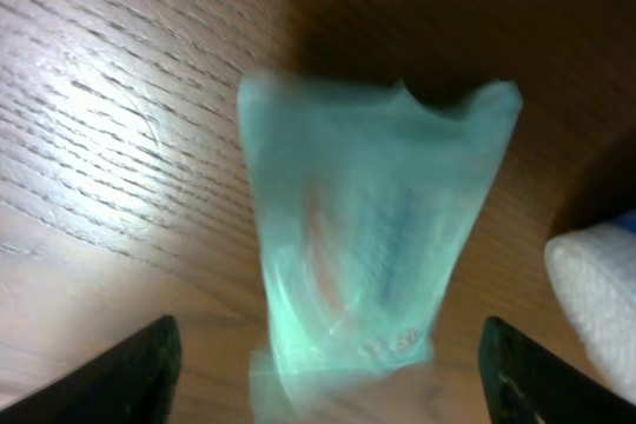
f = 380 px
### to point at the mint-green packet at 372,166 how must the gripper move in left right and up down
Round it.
2 centimetres right and 3 centimetres up should do it.

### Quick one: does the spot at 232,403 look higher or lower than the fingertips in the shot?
The spot at 232,403 is lower in the shot.

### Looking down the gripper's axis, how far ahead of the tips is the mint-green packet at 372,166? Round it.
It's 5 centimetres.

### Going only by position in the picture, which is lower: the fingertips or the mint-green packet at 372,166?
The fingertips are lower in the picture.

